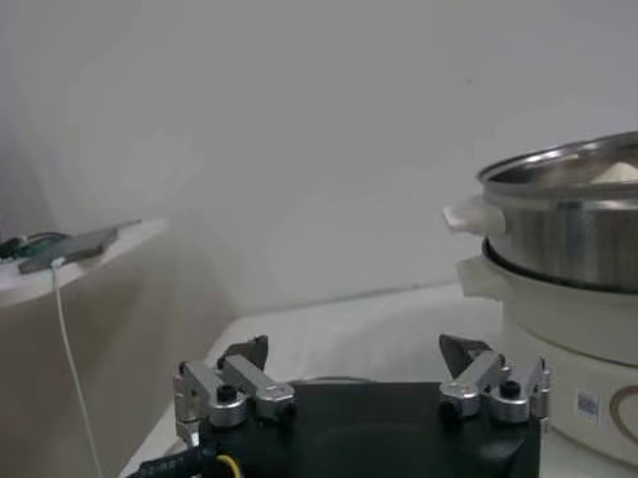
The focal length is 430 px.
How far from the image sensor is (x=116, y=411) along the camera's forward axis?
89.0cm

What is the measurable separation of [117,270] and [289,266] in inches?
12.92

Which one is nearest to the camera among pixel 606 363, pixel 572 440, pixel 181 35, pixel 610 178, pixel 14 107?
pixel 606 363

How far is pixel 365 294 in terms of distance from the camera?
2.516ft

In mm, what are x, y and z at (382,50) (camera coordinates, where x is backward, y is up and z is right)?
(-664, 295, 100)

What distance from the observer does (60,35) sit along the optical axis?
72.4cm

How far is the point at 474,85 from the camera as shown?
0.660 meters

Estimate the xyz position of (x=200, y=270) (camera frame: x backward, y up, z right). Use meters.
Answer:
(-0.795, -0.059, -0.218)

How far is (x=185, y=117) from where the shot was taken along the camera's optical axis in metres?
0.730

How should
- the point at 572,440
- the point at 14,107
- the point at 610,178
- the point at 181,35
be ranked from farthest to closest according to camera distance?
the point at 14,107 > the point at 181,35 > the point at 610,178 > the point at 572,440

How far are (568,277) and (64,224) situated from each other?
2.716 ft

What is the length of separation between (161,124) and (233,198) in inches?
6.80

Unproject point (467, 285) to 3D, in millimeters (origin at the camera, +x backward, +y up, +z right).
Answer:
(-378, -41, 133)

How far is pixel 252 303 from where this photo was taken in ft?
2.622

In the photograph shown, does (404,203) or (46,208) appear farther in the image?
(46,208)

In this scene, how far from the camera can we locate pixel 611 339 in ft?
0.928

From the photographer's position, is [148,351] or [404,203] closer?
[404,203]

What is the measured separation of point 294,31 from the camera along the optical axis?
2.214 ft

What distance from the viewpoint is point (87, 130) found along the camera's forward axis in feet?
2.485

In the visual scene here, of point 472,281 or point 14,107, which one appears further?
point 14,107

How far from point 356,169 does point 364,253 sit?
14.8cm

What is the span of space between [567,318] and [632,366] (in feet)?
0.161

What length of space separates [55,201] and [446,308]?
71.8cm
